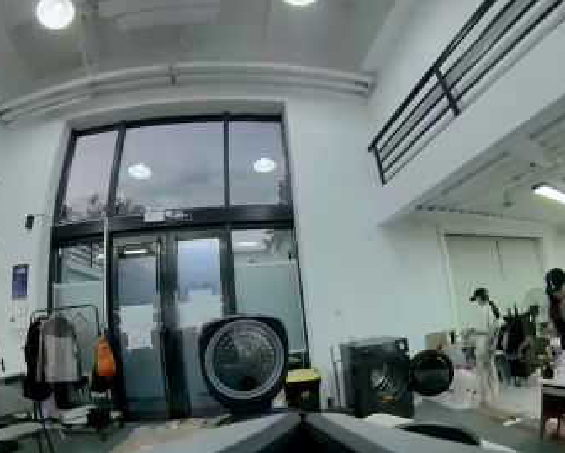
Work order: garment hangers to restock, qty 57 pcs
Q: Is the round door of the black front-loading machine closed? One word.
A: No
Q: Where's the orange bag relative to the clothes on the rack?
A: next to them, on the right
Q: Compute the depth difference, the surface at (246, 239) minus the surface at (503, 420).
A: ~2.07m
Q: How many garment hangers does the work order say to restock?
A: 57 pcs
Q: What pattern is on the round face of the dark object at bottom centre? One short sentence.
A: It has a pattern of small dots or holes inside a ring.
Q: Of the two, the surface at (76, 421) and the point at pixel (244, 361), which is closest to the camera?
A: the point at pixel (244, 361)
